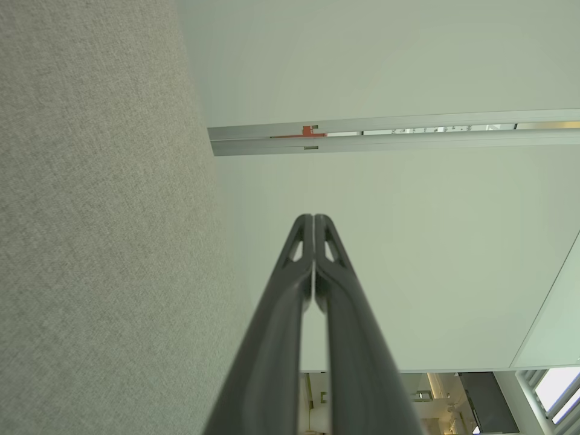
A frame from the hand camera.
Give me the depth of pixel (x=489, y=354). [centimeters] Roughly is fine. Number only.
108
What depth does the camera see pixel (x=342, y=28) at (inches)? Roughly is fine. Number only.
22
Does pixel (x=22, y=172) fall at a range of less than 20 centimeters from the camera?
yes
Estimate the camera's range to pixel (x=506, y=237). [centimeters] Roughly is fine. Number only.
80
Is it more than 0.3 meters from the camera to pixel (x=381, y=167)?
yes
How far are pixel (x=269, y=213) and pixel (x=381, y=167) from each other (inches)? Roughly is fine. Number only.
13
